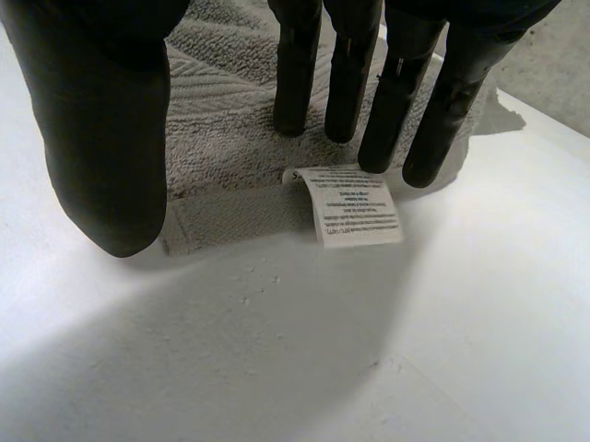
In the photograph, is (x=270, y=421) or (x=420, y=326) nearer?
(x=270, y=421)

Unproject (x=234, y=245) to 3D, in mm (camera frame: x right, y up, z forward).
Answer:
(-20, -10, 126)

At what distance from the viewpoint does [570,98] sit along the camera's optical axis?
486 millimetres

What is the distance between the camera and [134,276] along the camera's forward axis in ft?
0.35

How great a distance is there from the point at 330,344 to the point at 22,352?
82 mm

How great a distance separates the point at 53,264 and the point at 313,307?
0.08 metres

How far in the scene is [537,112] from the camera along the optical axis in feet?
1.63

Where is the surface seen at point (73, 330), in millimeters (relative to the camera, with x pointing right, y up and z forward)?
(-56, -29, 92)

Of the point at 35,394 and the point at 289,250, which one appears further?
the point at 289,250

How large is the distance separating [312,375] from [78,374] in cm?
6.0

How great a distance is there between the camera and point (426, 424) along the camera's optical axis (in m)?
0.11

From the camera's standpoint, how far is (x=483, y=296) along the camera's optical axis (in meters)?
0.15

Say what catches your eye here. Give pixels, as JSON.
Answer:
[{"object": "white label", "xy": [355, 205]}]

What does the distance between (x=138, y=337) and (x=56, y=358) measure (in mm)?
19

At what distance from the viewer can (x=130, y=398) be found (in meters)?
0.09

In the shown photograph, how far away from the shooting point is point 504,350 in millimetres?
137

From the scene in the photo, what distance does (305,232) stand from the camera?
0.463 feet
